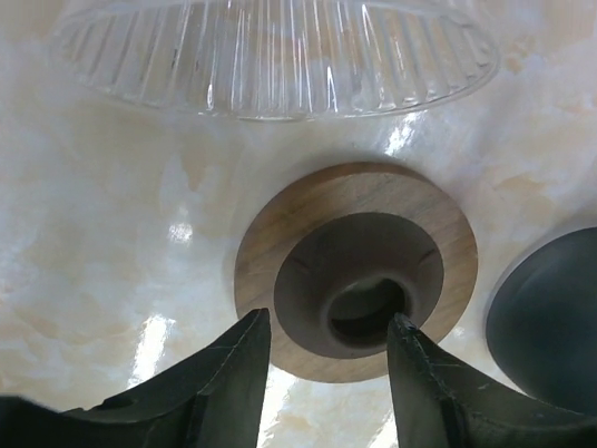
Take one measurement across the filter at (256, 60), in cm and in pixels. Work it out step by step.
Physical size ≈ 14.3 cm
Opposite edges: (52, 60), (497, 60)
Apparent size = 497 − 52 = 445 px
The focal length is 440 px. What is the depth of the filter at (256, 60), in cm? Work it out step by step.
Distance from the camera = focal length × physical size / apparent size = 440 × 14.3 / 445 = 14.1 cm
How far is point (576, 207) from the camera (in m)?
0.189
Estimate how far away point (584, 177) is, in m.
0.182
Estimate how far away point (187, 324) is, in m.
0.184
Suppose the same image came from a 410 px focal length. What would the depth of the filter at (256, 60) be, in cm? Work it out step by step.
Distance from the camera = focal length × physical size / apparent size = 410 × 14.3 / 445 = 13.2 cm
